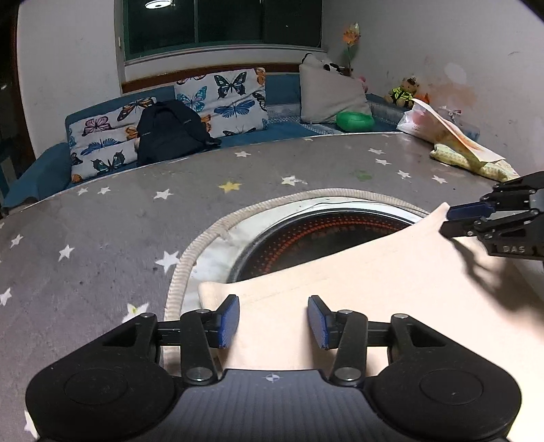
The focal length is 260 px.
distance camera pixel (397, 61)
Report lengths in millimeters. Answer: about 1748mm
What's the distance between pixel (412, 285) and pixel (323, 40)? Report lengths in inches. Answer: about 128.2in
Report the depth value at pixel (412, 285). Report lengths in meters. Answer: about 0.184m
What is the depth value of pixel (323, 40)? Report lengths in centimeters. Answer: about 247.1cm
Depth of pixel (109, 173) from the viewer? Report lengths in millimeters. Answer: about 1214mm
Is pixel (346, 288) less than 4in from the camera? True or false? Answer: false
